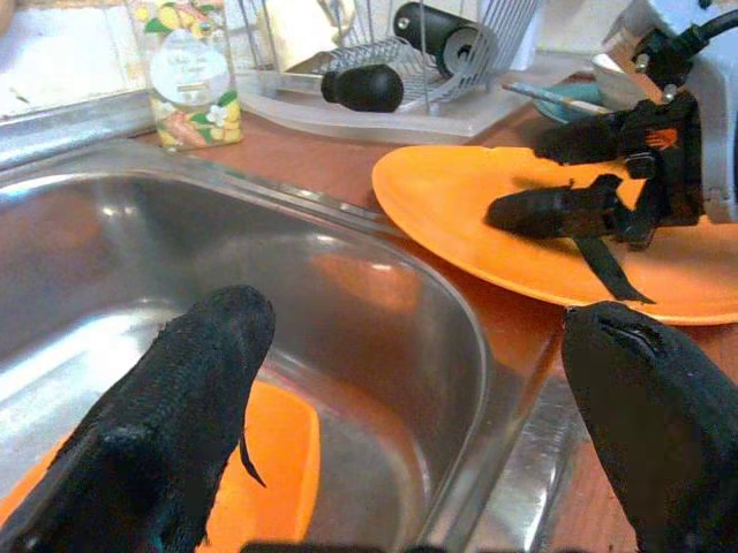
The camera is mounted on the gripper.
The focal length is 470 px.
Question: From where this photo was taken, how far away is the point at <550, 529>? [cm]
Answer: 14.2 cm

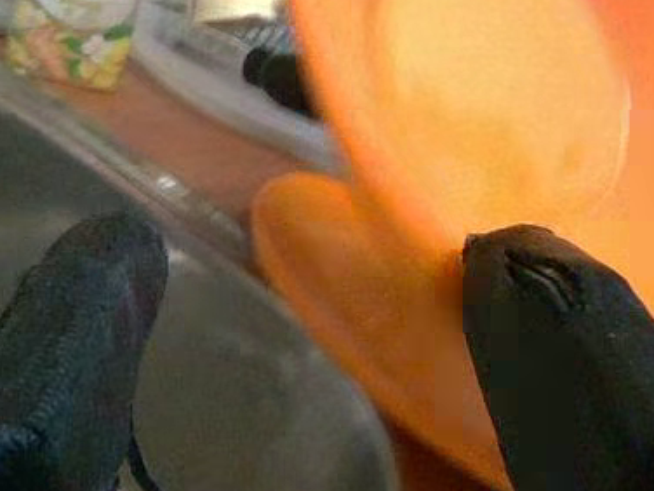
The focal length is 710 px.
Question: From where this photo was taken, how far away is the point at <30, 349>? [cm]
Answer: 6.6 cm

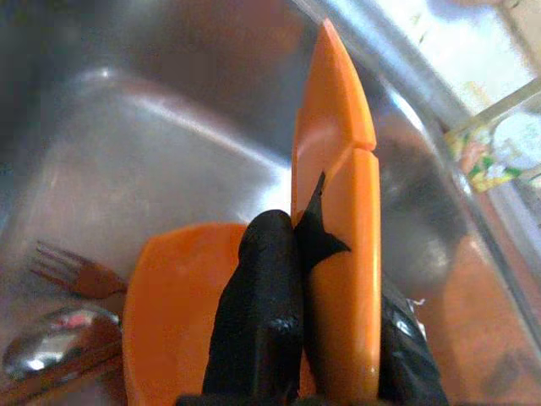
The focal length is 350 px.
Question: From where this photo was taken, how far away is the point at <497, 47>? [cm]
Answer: 39.3 cm

